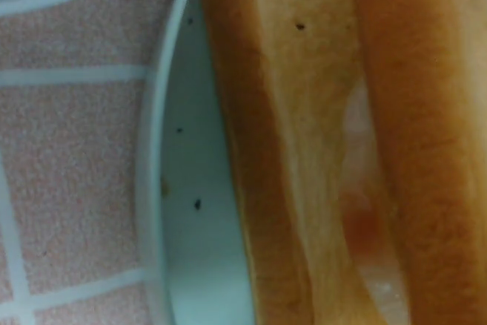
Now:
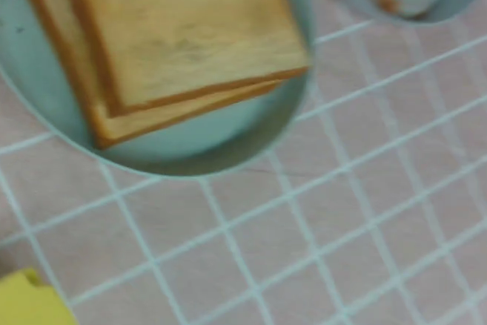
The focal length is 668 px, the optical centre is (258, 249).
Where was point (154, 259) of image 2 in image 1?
out of view
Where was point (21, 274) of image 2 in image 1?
out of view
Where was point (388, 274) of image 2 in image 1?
out of view
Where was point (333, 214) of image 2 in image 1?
out of view
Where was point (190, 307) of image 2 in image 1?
out of view
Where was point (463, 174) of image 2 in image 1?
out of view
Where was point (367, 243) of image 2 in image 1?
out of view
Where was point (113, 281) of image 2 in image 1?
out of view
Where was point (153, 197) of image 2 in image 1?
out of view
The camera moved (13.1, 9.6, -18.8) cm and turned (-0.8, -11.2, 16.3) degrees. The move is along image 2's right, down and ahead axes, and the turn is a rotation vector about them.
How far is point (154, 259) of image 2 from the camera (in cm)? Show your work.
In image 1: out of view, so can't triangulate
Estimated depth ≈ 34.7 cm
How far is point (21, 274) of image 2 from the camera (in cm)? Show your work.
In image 1: out of view, so can't triangulate
Estimated depth ≈ 28.1 cm
